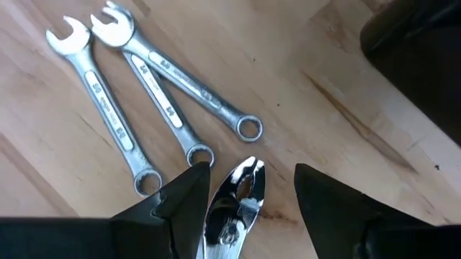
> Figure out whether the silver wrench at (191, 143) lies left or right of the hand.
left
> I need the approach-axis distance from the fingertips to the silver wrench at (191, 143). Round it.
approx. 2 cm
